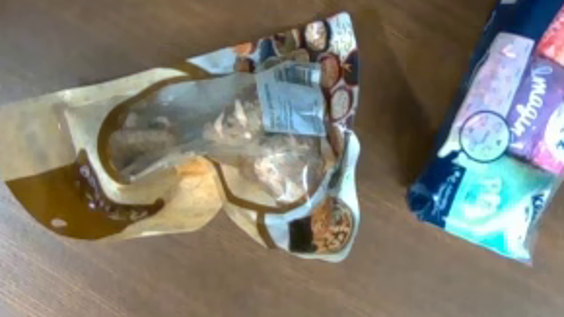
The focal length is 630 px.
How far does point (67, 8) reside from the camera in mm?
396

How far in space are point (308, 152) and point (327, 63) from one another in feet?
0.196

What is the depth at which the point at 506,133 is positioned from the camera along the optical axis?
1.041ft

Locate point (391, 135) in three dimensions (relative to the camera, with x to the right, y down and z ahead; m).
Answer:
(0.068, -0.014, 0.386)

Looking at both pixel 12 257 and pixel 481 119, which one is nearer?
pixel 481 119

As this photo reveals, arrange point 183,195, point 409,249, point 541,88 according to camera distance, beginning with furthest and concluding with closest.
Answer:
point 409,249, point 183,195, point 541,88

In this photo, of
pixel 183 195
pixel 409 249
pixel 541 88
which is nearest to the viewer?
pixel 541 88

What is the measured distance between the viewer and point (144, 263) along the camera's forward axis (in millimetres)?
417

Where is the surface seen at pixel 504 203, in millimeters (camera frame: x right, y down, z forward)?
(117, 23, 322)

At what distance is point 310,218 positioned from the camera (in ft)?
1.122

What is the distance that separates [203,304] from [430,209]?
168 millimetres

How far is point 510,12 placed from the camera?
32.1 cm

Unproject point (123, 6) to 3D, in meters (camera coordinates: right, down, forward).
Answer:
(-0.095, -0.092, 0.392)

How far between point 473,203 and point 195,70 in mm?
181

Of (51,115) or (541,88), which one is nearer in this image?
(541,88)

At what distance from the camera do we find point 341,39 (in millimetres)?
368

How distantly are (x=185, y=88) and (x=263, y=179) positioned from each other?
3.23 inches

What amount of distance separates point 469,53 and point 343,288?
16.8 cm

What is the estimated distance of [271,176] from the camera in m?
0.347

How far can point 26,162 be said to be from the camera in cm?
37.3

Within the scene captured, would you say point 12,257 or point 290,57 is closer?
point 290,57

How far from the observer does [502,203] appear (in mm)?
322

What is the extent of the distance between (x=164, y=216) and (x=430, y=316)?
7.06 inches
